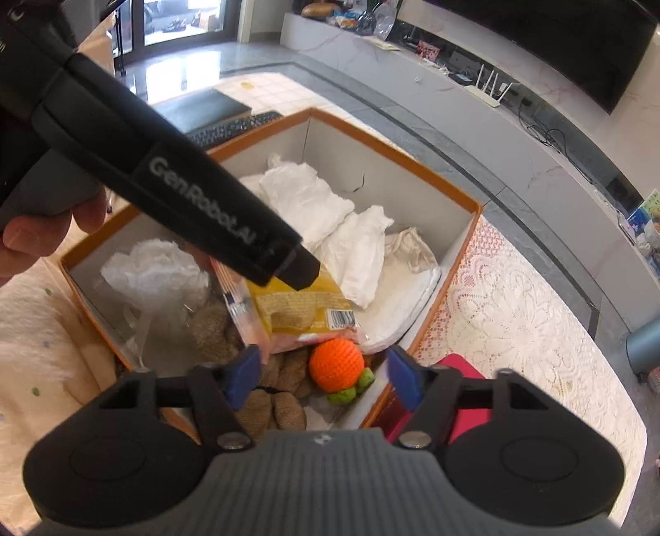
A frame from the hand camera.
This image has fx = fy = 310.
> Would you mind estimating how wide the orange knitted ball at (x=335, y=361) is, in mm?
41 mm.
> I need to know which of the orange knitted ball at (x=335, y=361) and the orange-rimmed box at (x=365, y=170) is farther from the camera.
The orange-rimmed box.
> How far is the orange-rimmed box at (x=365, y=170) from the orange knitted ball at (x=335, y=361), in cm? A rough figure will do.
20 cm.
